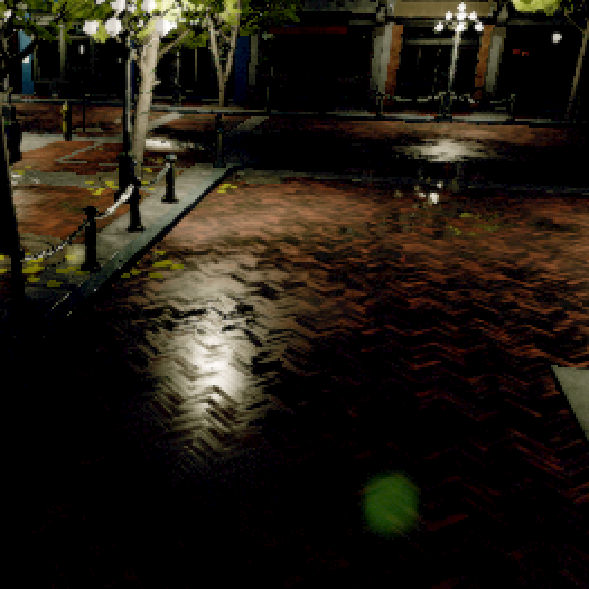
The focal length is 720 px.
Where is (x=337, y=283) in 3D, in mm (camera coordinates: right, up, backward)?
(457, 144, -9673)

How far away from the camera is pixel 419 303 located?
918 centimetres

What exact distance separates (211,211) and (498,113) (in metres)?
18.9

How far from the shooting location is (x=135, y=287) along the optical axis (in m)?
8.95

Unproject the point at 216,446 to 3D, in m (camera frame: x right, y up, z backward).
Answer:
(-0.66, -1.21, -5.68)

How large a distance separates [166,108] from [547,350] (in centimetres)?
2236

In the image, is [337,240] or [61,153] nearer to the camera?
[337,240]

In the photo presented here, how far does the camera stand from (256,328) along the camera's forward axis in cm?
803

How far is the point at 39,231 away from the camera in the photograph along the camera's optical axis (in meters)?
10.6

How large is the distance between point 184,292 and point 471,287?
3.69m

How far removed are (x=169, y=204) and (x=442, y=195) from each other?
5.64m

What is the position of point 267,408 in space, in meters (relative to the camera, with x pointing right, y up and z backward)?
(-0.28, -1.00, -6.34)

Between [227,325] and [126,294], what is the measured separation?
60.0 inches

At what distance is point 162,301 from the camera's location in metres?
8.57

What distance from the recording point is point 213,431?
5.89 meters

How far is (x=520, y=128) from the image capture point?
2581 cm

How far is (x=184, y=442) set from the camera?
18.6 feet

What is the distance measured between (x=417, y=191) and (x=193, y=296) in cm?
787

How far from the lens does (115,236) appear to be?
10.6 m
